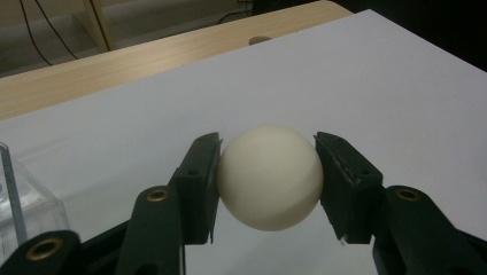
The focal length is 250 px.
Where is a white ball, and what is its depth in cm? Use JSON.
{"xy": [269, 180], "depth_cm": 7.6}
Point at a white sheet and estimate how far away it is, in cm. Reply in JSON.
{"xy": [349, 78], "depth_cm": 34.1}
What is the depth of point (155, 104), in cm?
27.1
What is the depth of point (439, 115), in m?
0.315
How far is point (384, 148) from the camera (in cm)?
27.0
